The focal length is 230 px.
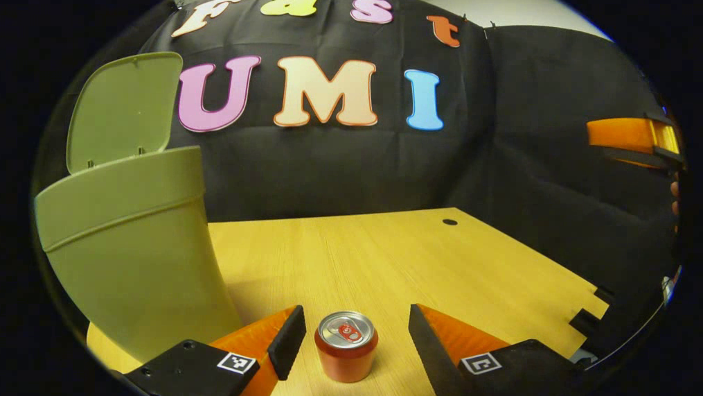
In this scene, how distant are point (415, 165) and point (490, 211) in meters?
0.389

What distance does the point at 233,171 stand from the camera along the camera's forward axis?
2.020ft

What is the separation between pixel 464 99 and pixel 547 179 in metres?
0.508

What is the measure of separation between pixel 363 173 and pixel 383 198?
0.129 meters

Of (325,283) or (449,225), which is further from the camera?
(449,225)

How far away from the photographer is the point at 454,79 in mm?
696

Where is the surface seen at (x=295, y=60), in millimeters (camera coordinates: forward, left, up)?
(560, 185, 507)

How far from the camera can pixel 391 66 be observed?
0.641 meters

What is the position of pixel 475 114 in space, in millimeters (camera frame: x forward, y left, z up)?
(699, -475, 379)

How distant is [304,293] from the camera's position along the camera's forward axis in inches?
13.29

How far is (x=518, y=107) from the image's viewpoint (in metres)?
0.622

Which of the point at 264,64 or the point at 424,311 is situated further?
the point at 264,64

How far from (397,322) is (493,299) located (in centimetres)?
19.8

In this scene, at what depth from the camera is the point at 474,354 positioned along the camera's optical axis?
0.063 metres

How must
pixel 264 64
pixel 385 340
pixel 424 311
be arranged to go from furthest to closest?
pixel 264 64
pixel 385 340
pixel 424 311

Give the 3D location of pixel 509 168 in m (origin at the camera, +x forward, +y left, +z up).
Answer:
(0.699, -0.622, 0.144)

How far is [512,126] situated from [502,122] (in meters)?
0.046

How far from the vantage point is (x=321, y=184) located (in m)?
0.704

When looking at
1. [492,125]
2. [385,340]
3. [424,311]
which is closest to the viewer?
[424,311]

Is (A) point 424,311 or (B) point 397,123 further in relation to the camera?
(B) point 397,123

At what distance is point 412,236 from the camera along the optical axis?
57.7 centimetres

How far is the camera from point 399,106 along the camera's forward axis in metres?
0.687

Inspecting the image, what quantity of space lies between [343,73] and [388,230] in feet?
1.927
